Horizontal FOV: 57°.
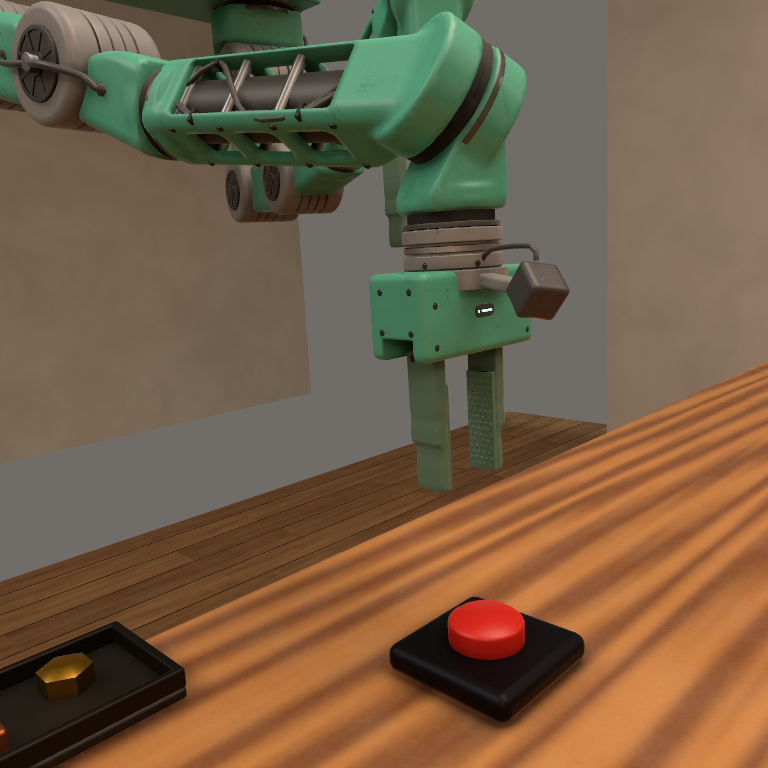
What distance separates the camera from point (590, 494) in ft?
2.665

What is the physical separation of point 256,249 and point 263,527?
2732 millimetres

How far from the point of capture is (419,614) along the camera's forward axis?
1.851ft

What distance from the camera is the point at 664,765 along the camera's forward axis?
38.8 centimetres

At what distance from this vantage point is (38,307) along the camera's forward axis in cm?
400.0

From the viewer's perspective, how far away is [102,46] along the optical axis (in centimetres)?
59.6

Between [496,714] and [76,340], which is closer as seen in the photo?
[496,714]

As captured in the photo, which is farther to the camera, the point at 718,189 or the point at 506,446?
the point at 506,446

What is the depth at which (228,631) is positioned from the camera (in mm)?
555

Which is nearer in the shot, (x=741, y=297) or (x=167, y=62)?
(x=167, y=62)

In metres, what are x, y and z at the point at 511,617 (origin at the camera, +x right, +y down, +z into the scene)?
(0.086, 0.157, 0.478)

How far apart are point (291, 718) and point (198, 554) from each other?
7.319ft

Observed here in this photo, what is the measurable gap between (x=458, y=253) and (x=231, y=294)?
15.206 ft

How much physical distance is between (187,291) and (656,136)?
2.955 metres

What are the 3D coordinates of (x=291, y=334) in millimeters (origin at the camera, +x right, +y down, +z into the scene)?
(-690, -369, 5303)

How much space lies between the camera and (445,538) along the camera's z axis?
2.332 ft

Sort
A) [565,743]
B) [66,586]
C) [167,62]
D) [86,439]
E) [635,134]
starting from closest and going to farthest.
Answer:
[565,743] < [167,62] < [66,586] < [635,134] < [86,439]

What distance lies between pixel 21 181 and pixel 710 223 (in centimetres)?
350.8

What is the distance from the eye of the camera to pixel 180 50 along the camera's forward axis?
4.476 m

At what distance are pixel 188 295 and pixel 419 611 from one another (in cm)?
436.7

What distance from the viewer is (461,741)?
0.416 metres

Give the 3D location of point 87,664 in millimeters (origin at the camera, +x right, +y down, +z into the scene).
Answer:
(-199, 188, 477)

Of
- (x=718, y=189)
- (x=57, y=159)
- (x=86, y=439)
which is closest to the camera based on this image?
(x=718, y=189)
